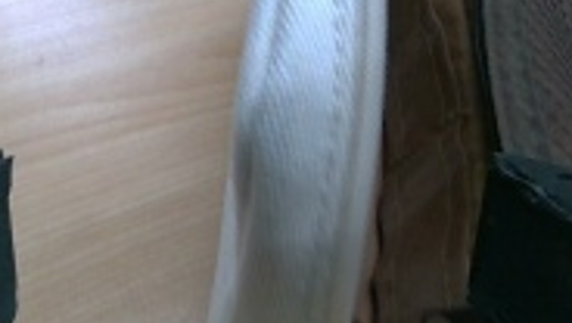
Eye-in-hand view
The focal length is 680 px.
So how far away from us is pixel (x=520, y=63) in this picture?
About 17.6 cm.
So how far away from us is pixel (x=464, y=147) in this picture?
About 17.2 cm.
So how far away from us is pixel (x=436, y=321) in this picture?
About 14.6 cm.
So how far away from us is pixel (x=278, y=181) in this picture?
About 8.9 cm.
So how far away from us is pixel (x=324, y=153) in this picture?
About 8.8 cm.
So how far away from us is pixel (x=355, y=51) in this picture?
About 9.0 cm.
